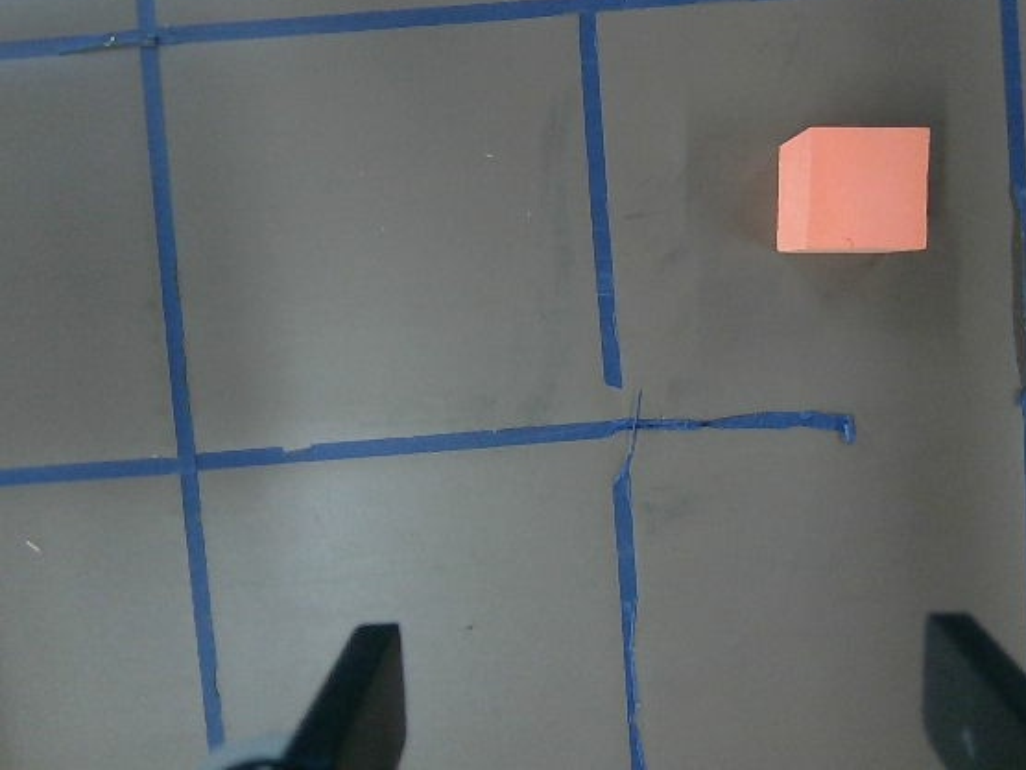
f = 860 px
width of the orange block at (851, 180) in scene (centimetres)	7.5
